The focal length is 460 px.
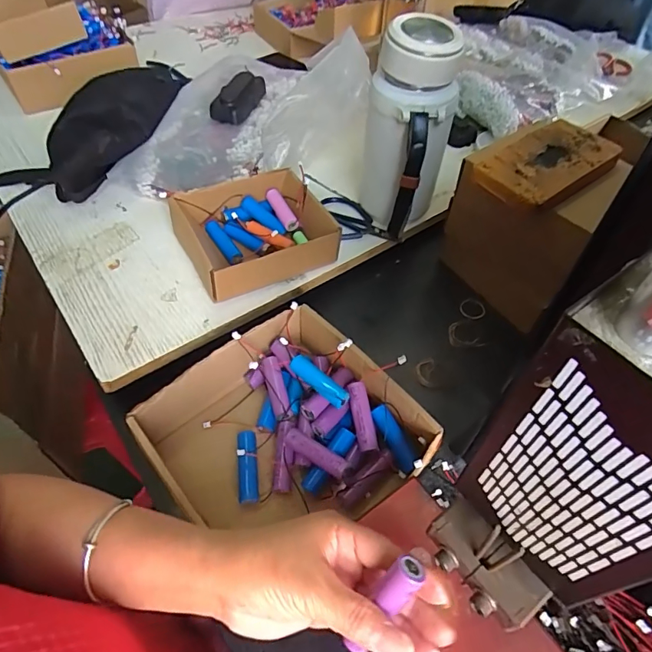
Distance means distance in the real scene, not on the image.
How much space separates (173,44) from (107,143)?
1.816 feet

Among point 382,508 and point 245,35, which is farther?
point 245,35

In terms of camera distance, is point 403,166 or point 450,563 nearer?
point 450,563

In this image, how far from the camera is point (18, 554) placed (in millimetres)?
287

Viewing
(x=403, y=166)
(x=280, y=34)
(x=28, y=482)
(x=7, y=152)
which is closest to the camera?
(x=28, y=482)

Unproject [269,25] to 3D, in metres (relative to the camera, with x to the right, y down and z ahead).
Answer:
(-0.117, -0.623, 0.961)

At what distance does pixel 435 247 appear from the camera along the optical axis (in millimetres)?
639

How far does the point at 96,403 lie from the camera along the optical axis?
0.795 metres

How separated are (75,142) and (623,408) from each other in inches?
26.95

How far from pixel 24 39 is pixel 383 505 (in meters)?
0.921

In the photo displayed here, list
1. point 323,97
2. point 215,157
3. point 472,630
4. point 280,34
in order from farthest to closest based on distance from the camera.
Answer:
point 280,34, point 215,157, point 323,97, point 472,630

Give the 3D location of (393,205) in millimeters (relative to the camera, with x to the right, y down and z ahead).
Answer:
(83, -149, 576)

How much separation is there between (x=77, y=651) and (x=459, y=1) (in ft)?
3.840

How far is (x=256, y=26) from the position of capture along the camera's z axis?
100.0 cm

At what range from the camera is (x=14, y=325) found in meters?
0.603

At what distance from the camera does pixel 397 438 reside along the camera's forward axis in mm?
436

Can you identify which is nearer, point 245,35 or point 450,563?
point 450,563

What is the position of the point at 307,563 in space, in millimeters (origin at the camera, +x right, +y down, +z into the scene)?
(-10, 130, 255)

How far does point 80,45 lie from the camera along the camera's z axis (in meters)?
0.795

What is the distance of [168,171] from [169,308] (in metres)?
0.228

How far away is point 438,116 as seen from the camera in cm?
48.4

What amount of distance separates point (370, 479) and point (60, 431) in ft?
1.590

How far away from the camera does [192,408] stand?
0.461 metres
